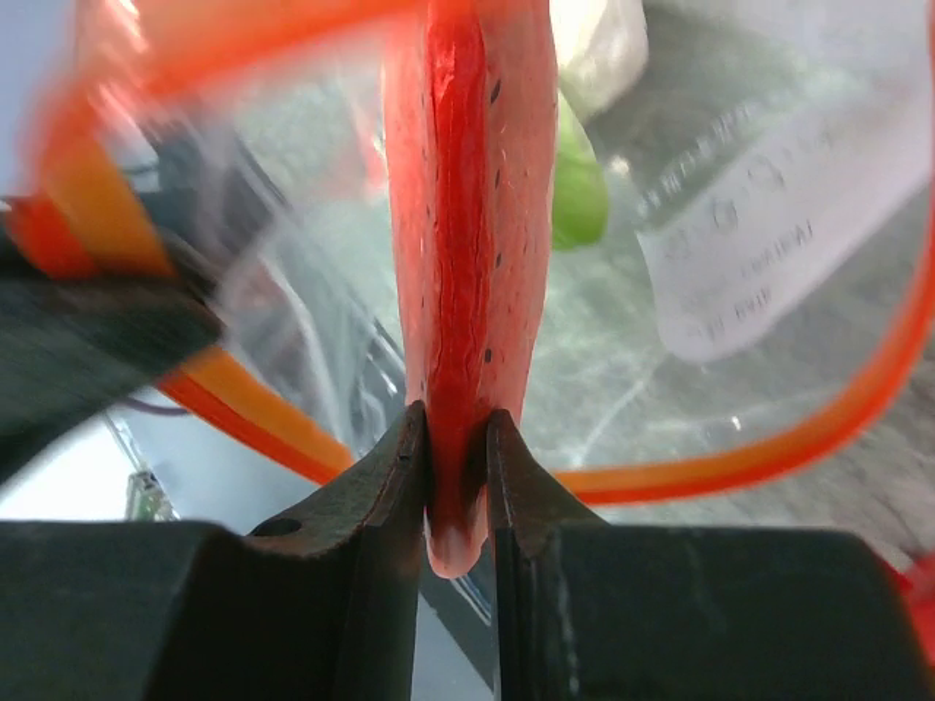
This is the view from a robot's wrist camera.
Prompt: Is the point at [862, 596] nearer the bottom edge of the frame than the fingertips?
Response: yep

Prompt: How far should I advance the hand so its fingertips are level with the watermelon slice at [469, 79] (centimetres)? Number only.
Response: 1.5

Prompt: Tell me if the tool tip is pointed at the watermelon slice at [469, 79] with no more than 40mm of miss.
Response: nope

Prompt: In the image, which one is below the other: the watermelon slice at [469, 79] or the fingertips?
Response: the fingertips

